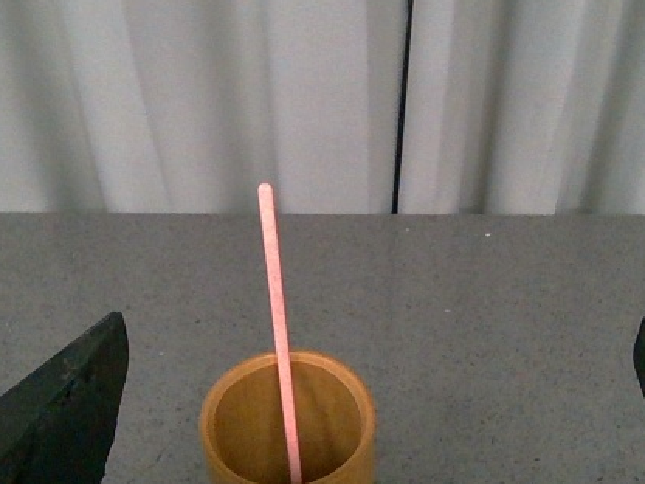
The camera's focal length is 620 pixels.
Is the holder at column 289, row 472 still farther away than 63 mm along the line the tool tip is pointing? Yes.
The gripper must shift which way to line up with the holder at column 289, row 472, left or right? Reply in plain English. The lateral correction needed for the holder at column 289, row 472 is to the left.
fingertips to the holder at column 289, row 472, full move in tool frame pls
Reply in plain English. Using the gripper's own axes, the move from the fingertips to the holder at column 289, row 472 is 25 mm to the left, 233 mm down and 140 mm forward.
